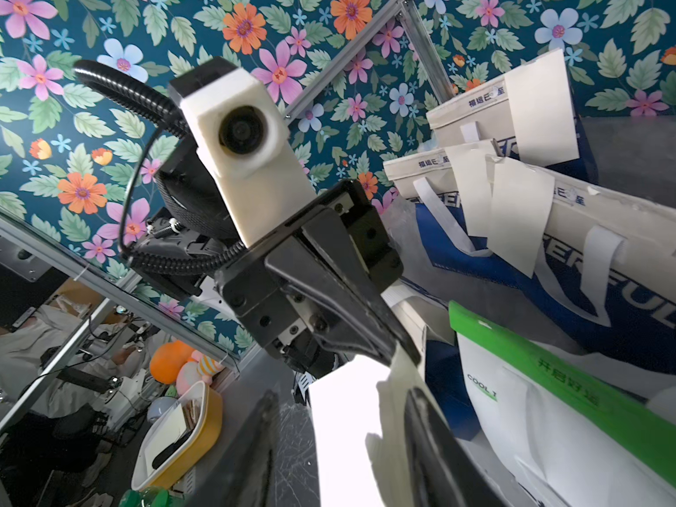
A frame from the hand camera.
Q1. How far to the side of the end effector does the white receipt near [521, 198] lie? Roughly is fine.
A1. Right by 0.21m.

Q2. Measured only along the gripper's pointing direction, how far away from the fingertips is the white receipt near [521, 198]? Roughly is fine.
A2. About 0.25m.

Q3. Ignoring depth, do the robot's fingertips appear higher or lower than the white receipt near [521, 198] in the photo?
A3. Lower.

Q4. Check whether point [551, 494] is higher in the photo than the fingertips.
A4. No.

